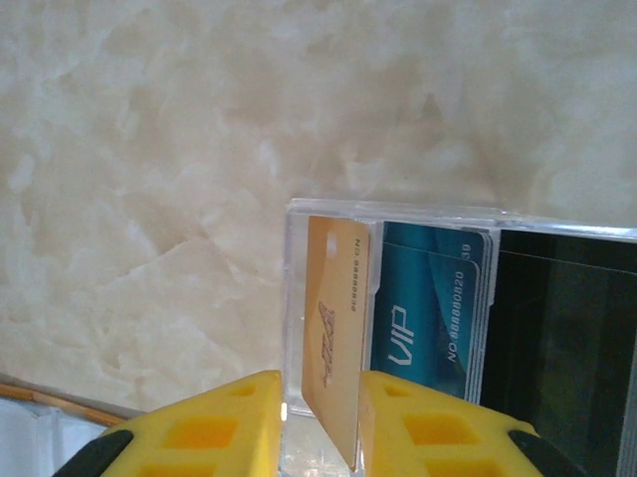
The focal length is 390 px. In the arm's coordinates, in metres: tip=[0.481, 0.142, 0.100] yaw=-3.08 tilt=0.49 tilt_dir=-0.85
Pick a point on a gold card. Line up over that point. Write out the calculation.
Gold card: pixel (336, 318)
Where the gripper would land: (357, 340)
Error right in the image ≈ -0.011 m
Error up in the image ≈ 0.004 m
Image right, in the arm's axes = (cos(yaw), sin(yaw)) = (cos(-3.08), sin(-3.08)) = (-0.998, -0.062)
Image up, in the arm's axes = (-sin(yaw), cos(yaw)) = (0.062, -0.998)
Move = error right × image right + error up × image up = -0.011 × (-0.998, -0.062) + 0.004 × (0.062, -0.998) = (0.011, -0.003) m
Target = tip + move = (0.481, 0.142) + (0.011, -0.003) = (0.492, 0.139) m
Distance to move = √(0.011² + (-0.003)²) = 0.011 m
Lined up already (within 0.02 m)? 0.011 < 0.02, so yes
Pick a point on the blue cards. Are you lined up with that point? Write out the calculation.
Blue cards: pixel (428, 318)
Where the gripper would land: (357, 340)
Error right in the image ≈ 0.023 m
Error up in the image ≈ 0.010 m
Image right, in the arm's axes = (cos(yaw), sin(yaw)) = (cos(-3.08), sin(-3.08)) = (-0.998, -0.062)
Image up, in the arm's axes = (-sin(yaw), cos(yaw)) = (0.062, -0.998)
Move = error right × image right + error up × image up = 0.023 × (-0.998, -0.062) + 0.010 × (0.062, -0.998) = (-0.022, -0.011) m
Target = tip + move = (0.481, 0.142) + (-0.022, -0.011) = (0.459, 0.131) m
Distance to move = √((-0.022)² + (-0.011)²) = 0.025 m
Lined up (within 0.02 m)? 0.025 ≥ 0.02, so no
